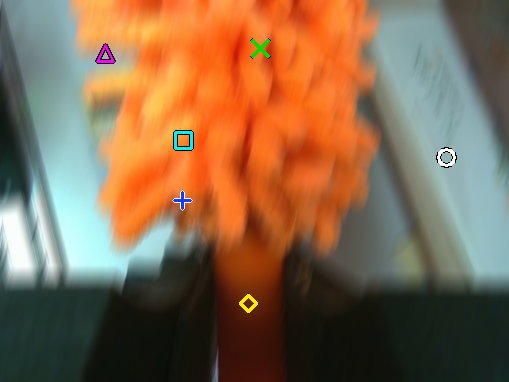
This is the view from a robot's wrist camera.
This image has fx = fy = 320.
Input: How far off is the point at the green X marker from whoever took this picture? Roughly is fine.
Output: About 8 cm.
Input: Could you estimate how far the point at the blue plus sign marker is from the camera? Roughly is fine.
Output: About 8 cm.
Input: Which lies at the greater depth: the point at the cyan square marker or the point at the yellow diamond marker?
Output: The point at the yellow diamond marker.
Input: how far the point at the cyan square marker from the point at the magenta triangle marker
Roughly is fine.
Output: About 35 cm.
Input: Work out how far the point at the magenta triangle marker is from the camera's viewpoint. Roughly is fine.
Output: About 35 cm.
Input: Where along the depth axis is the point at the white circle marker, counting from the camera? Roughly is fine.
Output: About 27 cm.
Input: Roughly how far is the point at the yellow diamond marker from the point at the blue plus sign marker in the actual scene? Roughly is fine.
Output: About 4 cm.
